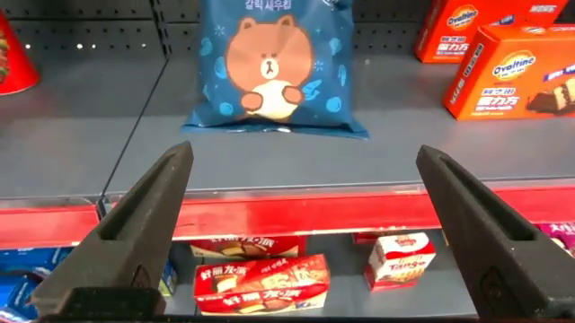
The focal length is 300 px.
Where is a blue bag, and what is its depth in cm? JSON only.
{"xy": [276, 48], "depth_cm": 27.6}
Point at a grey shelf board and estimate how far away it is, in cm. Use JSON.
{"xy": [68, 120], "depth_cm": 33.1}
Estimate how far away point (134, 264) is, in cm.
7.4
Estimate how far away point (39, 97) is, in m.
0.363
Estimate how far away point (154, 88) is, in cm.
37.7
